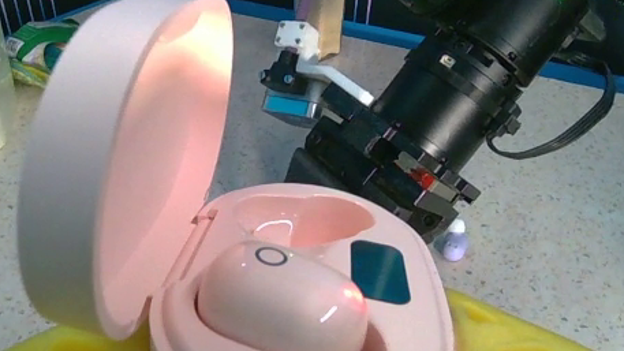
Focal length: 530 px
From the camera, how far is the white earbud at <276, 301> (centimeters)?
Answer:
The camera is 5.9 centimeters from the white earbud at <276, 301>.
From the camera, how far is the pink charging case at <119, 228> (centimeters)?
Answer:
The camera is 6.5 centimeters from the pink charging case at <119, 228>.
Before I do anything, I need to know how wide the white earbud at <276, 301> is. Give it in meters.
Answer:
0.012 meters wide.
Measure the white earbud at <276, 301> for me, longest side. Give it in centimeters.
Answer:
My estimate is 2.0 centimeters.
